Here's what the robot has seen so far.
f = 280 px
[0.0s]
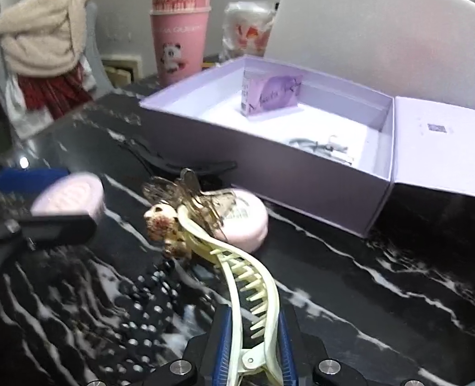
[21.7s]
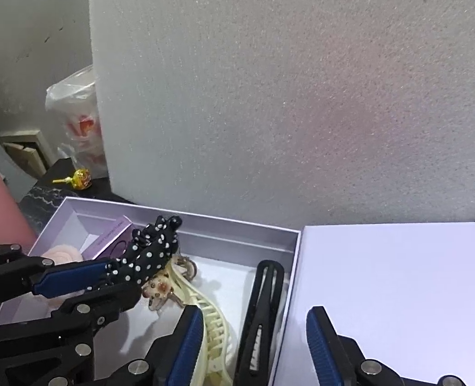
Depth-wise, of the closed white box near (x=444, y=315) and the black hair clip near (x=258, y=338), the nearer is the closed white box.
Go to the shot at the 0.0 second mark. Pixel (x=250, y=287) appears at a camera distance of 121 mm.
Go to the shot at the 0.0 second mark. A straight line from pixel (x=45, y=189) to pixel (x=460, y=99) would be 446 mm long.
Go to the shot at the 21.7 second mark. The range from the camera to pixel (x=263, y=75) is 157 mm.
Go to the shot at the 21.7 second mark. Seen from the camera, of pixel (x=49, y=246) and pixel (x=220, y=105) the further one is pixel (x=49, y=246).
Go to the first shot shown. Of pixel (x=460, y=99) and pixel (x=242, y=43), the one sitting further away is pixel (x=242, y=43).
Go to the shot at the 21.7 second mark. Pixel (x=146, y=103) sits 217 mm from the camera.
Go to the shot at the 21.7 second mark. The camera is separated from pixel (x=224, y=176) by 215 mm.
